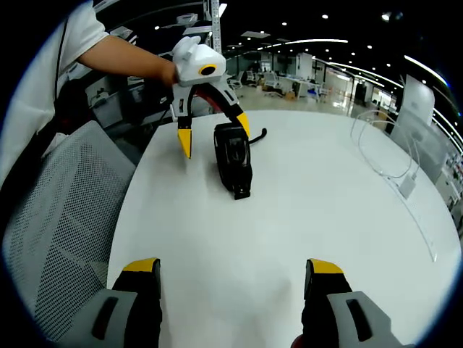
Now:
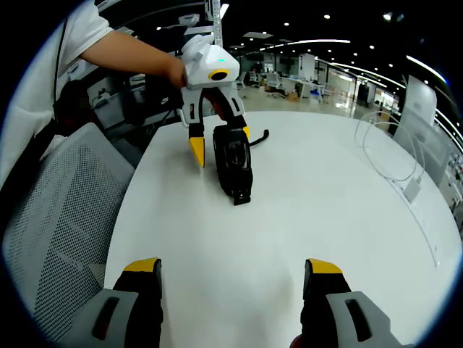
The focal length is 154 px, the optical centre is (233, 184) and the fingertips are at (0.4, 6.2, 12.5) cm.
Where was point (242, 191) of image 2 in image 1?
[242, 186]
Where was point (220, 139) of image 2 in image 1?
[221, 136]
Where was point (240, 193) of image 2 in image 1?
[240, 188]
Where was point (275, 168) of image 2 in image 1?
[273, 165]
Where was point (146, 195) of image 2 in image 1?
[147, 193]
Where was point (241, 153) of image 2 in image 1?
[241, 150]
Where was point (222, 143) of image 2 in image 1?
[223, 140]
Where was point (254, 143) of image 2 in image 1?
[253, 141]
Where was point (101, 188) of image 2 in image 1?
[103, 185]
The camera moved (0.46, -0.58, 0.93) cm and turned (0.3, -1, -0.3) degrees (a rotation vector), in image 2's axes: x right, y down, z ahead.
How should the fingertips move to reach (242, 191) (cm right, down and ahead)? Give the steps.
Same point in image 1: (242, 186)
Lens distortion: small
With the camera's turn undone = (242, 186) rotated by (-0.3, 1, 0.3) degrees = (245, 187)
Parallax in y = 187 - 191 = -4 px, too small to triangulate
Depth by eye: about 20.7 cm
Right of the camera = (x - centre x) * depth / focal length = (242 - 233) * 20.7 / 154 = 1.2 cm
Down from the camera = (y - centre y) * depth / focal length = (191 - 184) * 20.7 / 154 = 0.9 cm
Offset = (right, down, depth) - fingertips = (1.2, 0.9, 20.7) - (0.4, 6.2, 12.5) = (0.8, -5.3, 8.2) cm
Between the fingers? no
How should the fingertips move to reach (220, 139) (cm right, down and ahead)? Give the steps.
Same point in image 1: (221, 136)
Lens distortion: small
With the camera's turn undone = (221, 136) rotated by (-0.3, 1, 0.3) degrees = (224, 137)
Parallax in x = 224 - 220 = 4 px, too small to triangulate
Depth by eye: about 19.4 cm
Right of the camera: about -1.7 cm
Down from the camera: about -5.9 cm
Offset = (right, down, depth) - fingertips = (-1.7, -5.9, 19.4) - (0.4, 6.2, 12.5) = (-2.1, -12.1, 6.9) cm
Between the fingers? no
